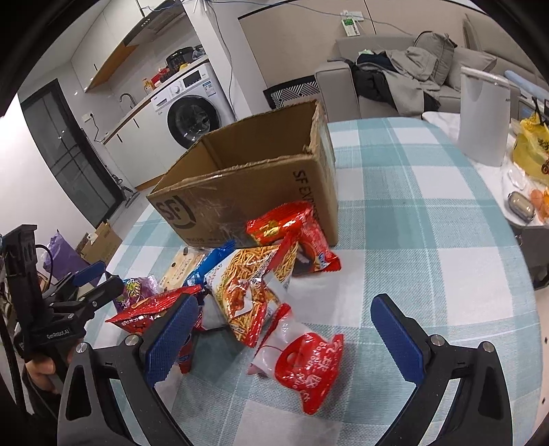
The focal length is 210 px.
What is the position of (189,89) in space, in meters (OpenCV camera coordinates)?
(-0.740, -1.150, 1.217)

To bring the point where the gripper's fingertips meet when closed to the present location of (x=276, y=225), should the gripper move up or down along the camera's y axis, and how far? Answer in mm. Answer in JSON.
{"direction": "up", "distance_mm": 47}

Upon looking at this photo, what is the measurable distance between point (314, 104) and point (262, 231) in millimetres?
194

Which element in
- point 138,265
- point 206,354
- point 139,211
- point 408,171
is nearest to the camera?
point 206,354

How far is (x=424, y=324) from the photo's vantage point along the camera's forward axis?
0.136 meters

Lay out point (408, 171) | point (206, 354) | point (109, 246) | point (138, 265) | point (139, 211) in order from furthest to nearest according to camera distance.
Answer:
point (139, 211)
point (109, 246)
point (138, 265)
point (408, 171)
point (206, 354)

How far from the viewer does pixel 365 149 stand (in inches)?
13.09

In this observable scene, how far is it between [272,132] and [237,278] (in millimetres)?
239

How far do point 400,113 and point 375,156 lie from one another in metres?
0.911

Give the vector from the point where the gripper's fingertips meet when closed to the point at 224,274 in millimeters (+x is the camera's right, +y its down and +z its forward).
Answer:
(-48, -8, 28)

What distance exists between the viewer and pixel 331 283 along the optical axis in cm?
19.4

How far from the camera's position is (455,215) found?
188 millimetres

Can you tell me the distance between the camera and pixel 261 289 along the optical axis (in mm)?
151

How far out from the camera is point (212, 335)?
0.192 m

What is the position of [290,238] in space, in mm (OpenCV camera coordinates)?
(4, 1, 170)

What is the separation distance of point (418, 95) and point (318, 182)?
117.7 cm

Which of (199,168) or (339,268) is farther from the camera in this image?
(199,168)

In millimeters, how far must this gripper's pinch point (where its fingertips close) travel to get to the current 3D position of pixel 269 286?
30

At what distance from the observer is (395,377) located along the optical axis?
0.118m

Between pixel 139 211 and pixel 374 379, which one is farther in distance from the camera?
pixel 139 211

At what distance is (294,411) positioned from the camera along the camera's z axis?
0.408 feet

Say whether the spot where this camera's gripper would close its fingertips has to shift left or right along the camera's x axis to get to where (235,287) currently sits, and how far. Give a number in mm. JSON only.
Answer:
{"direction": "left", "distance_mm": 36}

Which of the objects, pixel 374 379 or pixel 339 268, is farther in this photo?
pixel 339 268

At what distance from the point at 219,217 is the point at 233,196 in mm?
39

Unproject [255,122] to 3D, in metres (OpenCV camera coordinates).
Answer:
(-0.045, -0.175, 0.286)

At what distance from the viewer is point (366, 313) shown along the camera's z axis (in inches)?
6.43

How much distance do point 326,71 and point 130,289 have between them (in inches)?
49.96
